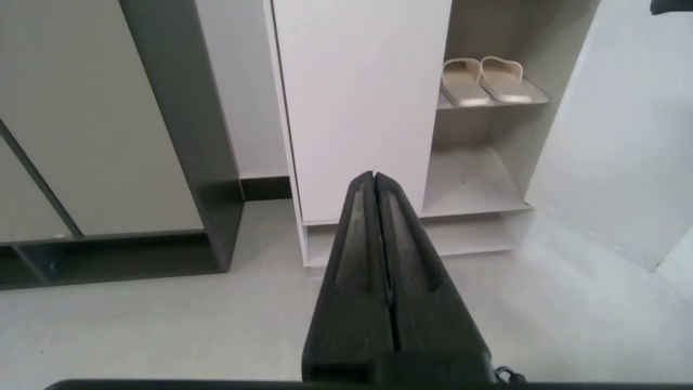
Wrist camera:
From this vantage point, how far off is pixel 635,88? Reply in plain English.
From the viewpoint of this photo, pixel 635,88 is 0.507 meters away.
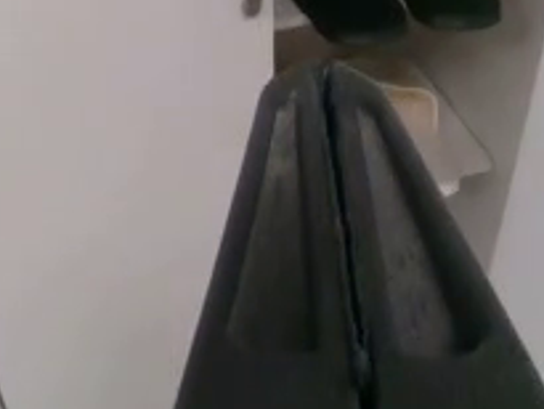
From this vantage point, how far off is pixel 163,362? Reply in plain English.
From the viewpoint of this photo, pixel 163,362 is 0.753 meters away.
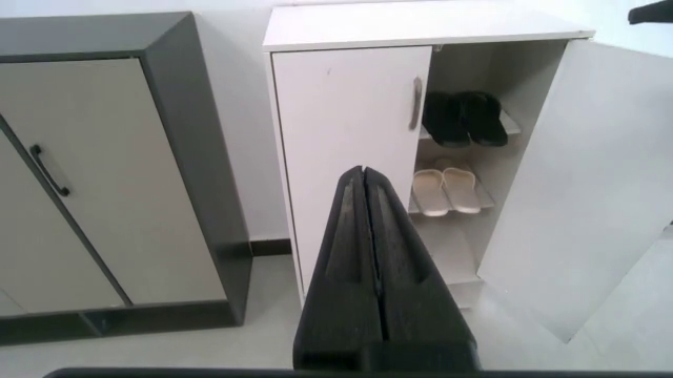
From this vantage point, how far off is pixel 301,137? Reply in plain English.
From the viewpoint of this photo, pixel 301,137 is 0.590 meters away.
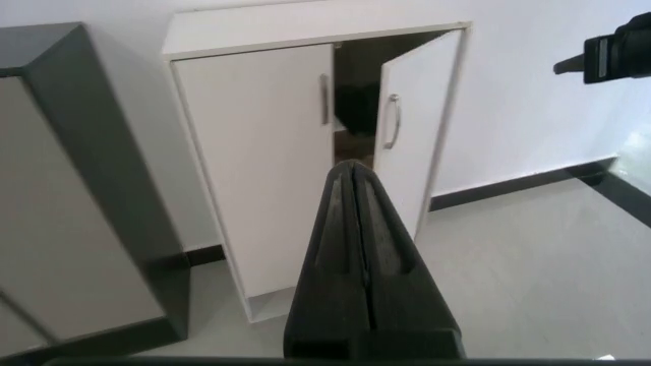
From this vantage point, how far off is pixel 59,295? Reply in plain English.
From the viewpoint of this photo, pixel 59,295 is 0.675 meters away.
